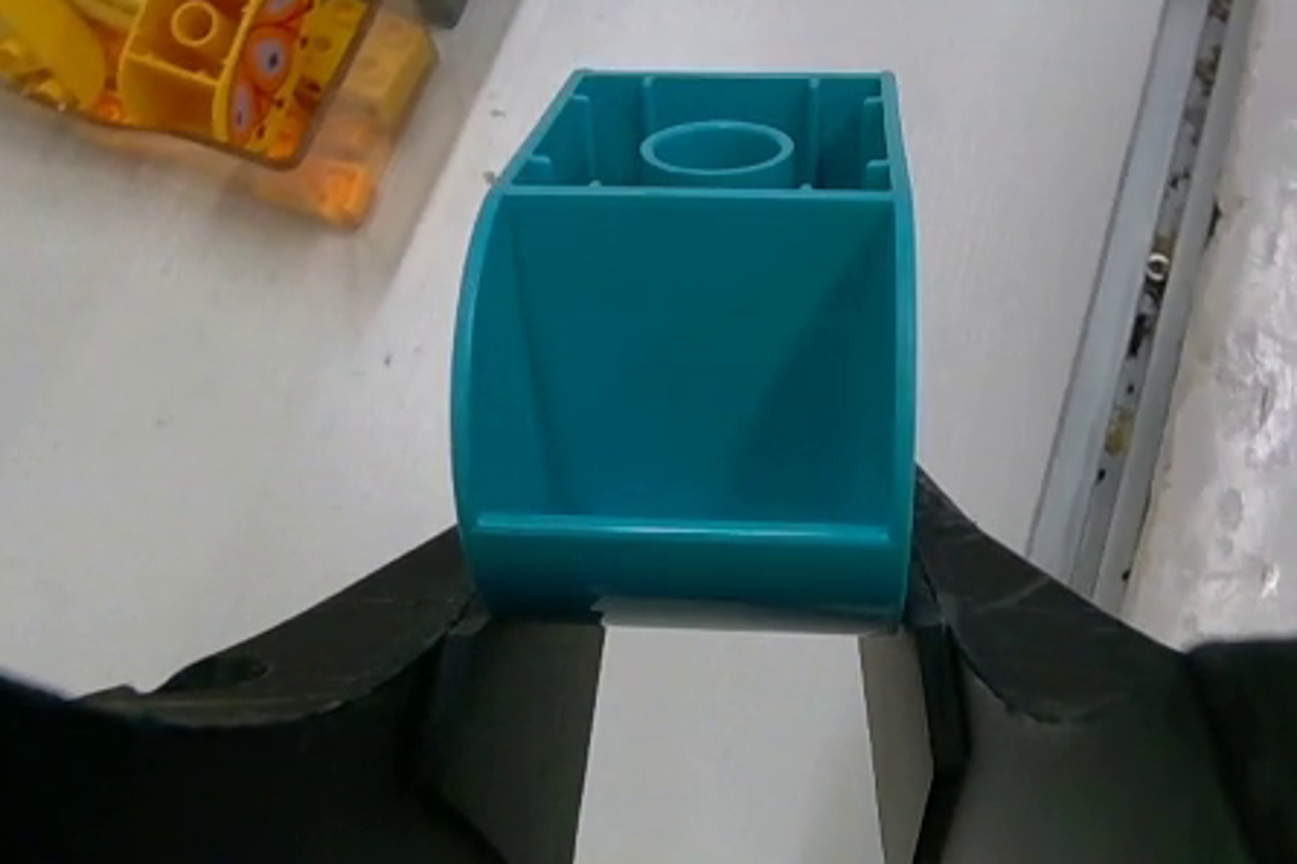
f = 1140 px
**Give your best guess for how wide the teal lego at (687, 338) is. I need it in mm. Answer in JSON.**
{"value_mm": 33}

